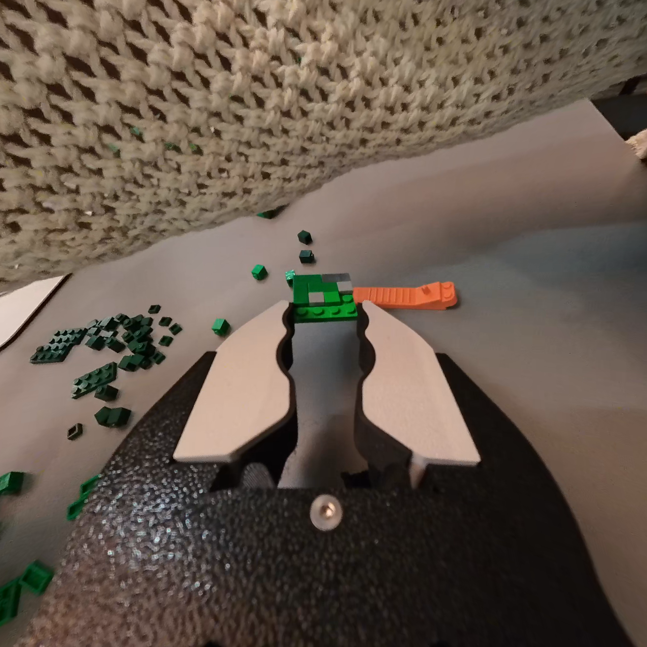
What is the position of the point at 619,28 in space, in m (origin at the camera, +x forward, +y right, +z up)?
(0.101, 0.111, 0.110)

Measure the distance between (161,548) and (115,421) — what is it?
17.2 cm

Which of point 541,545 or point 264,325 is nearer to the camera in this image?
point 541,545

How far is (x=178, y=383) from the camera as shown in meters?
0.081

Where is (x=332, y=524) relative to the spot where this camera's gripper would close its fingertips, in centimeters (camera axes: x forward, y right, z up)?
(-9.3, 0.2, -4.7)

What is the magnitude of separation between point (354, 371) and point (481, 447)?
0.109 metres

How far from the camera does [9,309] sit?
0.279 metres

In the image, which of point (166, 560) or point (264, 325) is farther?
point (264, 325)

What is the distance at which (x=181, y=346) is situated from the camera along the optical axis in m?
0.212

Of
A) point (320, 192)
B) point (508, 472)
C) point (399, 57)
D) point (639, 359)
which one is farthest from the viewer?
point (320, 192)

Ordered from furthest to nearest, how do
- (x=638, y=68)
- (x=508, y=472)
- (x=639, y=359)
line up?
1. (x=639, y=359)
2. (x=638, y=68)
3. (x=508, y=472)

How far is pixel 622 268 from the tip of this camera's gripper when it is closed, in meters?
0.196

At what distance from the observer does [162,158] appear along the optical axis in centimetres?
9.4

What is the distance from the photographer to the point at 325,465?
145mm

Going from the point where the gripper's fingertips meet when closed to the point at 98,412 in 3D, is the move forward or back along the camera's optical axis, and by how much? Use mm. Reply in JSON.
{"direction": "forward", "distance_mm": 39}

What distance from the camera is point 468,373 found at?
0.514 feet

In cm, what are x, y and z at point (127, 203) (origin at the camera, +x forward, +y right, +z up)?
(9.4, -6.8, 4.1)

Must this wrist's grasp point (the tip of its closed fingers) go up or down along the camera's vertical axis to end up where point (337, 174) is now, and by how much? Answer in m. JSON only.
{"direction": "up", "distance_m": 0.059}

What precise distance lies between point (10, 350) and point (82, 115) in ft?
0.966

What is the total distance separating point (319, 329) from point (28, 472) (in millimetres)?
211

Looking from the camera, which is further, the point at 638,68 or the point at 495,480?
the point at 638,68

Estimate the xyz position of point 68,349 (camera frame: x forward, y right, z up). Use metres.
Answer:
(0.233, -0.219, -0.022)

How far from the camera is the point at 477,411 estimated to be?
73mm

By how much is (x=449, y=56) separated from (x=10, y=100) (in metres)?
0.129

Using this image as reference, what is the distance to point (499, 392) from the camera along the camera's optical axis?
5.83 inches

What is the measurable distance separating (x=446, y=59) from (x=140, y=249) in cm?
14.0

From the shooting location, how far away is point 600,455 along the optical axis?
0.407 feet
